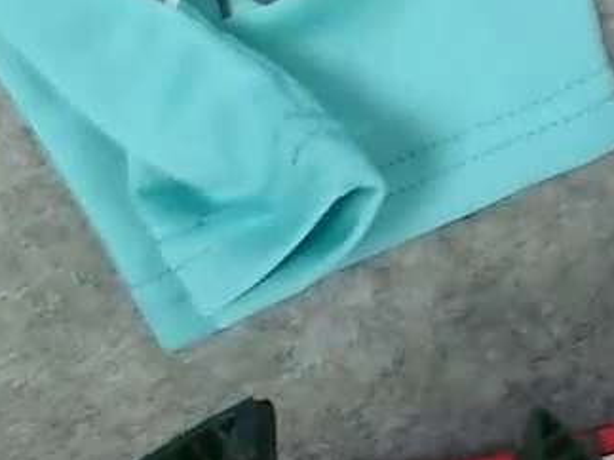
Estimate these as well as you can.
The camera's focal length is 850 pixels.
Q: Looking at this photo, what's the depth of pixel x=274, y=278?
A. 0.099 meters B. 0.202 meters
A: B
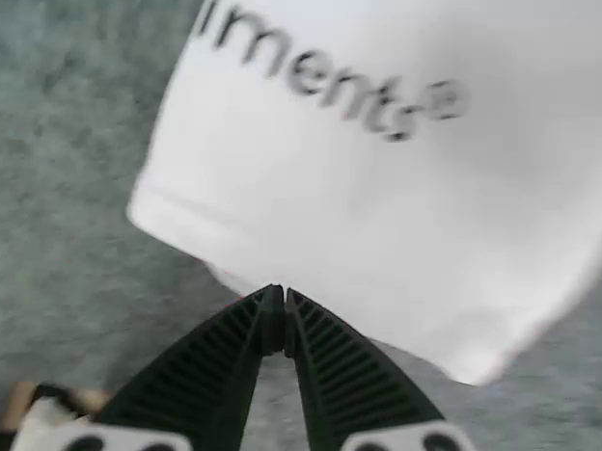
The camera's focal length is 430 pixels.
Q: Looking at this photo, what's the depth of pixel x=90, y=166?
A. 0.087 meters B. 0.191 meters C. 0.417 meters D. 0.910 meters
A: B
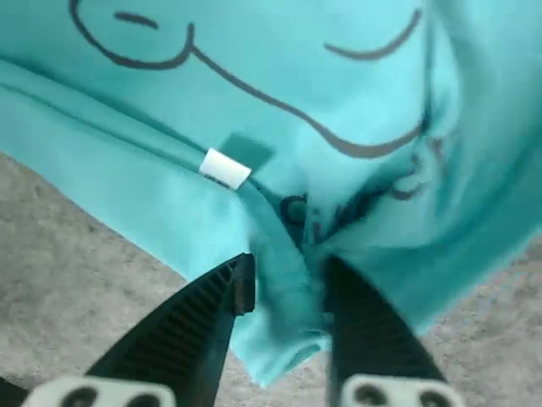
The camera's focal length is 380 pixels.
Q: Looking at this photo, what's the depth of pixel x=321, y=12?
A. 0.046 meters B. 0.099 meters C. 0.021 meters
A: B
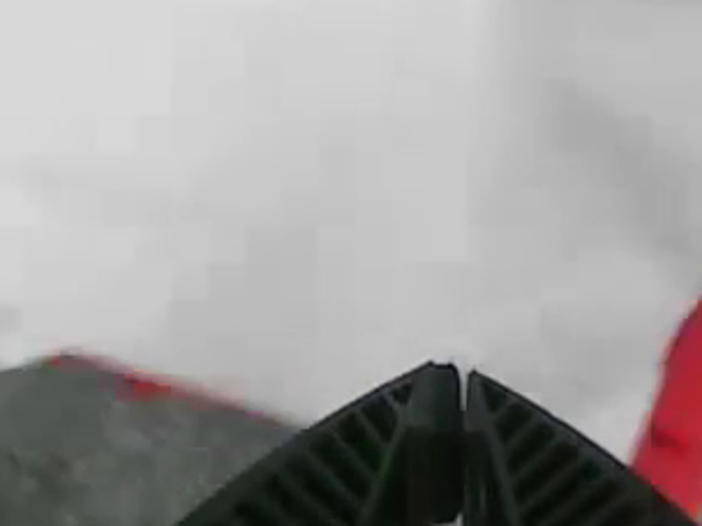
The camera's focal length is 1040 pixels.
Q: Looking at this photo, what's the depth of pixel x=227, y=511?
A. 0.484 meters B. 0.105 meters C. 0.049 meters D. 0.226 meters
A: B
